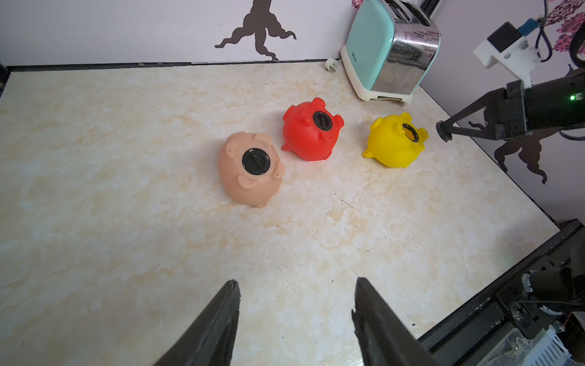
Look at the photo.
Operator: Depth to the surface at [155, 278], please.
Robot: 29.5 cm
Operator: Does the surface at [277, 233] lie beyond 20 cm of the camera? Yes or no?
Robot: yes
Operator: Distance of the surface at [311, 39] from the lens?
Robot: 68.1 cm
